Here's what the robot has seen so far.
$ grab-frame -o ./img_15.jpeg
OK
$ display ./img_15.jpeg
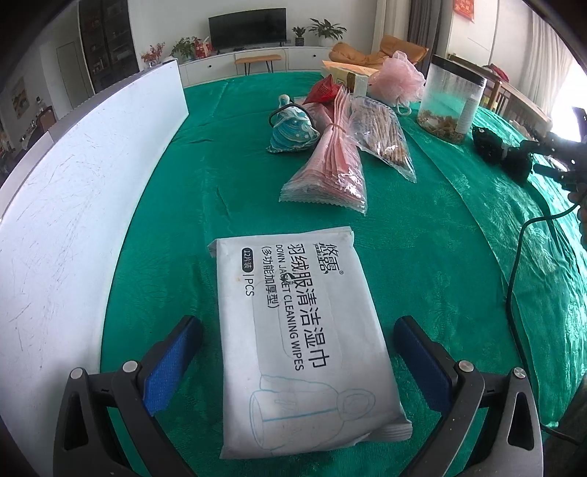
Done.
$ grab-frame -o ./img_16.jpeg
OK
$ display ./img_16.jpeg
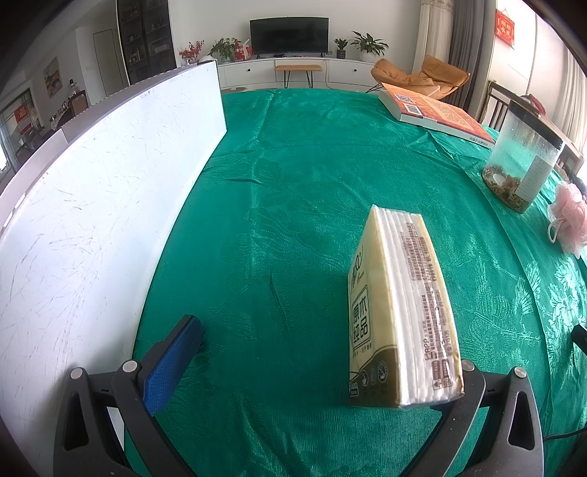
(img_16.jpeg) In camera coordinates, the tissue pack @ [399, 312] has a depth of 0.062m.
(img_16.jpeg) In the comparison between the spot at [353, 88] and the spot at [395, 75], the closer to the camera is the spot at [395, 75].
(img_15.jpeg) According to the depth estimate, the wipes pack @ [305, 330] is 0.091m from the camera.
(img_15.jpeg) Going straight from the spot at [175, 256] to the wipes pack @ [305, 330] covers 0.098m.
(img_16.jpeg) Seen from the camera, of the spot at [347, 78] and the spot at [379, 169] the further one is the spot at [347, 78].
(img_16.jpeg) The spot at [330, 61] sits 1.787m from the camera.
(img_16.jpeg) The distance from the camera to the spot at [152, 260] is 0.127m.
